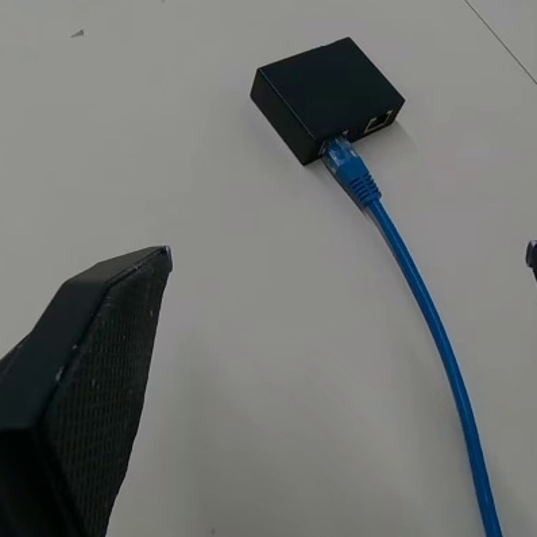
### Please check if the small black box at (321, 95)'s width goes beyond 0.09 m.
no

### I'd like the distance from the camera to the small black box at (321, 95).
It's about 0.221 m away.

